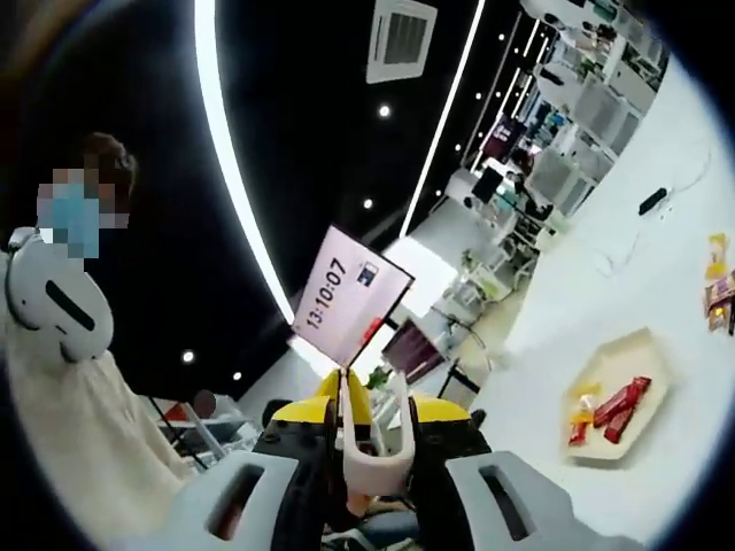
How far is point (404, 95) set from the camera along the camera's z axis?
2339mm

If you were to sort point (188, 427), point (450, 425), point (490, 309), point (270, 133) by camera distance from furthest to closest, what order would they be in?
point (490, 309) → point (270, 133) → point (188, 427) → point (450, 425)

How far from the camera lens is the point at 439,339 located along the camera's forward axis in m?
4.739

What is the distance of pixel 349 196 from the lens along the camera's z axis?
311.6 centimetres

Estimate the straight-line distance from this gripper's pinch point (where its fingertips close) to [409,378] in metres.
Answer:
0.995

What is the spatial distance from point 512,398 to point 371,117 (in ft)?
9.388

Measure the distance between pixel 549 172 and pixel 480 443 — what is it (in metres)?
2.120

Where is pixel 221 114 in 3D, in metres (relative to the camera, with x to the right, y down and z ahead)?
(-0.925, -1.050, 0.997)

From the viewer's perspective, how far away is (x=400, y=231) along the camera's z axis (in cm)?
545.4

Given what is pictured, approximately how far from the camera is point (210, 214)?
71.06 inches

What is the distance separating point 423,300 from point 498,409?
4758mm

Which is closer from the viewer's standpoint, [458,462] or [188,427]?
[458,462]

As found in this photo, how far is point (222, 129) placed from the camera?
109.1 cm

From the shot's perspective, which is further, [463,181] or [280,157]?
[463,181]

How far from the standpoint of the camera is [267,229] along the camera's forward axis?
2.419m

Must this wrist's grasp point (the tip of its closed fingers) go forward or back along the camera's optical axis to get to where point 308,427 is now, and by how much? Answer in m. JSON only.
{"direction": "back", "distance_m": 0.058}

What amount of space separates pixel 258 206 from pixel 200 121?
108.5cm

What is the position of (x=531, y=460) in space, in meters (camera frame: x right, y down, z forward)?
(0.269, 0.297, 0.260)

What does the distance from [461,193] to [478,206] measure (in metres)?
1.871

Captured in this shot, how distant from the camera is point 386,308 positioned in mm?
868

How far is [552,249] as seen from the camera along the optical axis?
0.857 metres

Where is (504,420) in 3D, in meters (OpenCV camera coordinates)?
(0.305, 0.313, 0.434)

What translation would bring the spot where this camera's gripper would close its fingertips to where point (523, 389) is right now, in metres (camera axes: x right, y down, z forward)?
(0.352, 0.197, 0.334)

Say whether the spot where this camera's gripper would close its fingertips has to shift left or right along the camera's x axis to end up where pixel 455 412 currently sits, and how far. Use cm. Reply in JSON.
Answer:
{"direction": "right", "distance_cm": 2.2}

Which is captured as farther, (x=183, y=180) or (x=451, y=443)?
(x=183, y=180)

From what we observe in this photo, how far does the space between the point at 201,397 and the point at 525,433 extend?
11.543 feet

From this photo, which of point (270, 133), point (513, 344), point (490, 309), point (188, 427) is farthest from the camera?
point (490, 309)
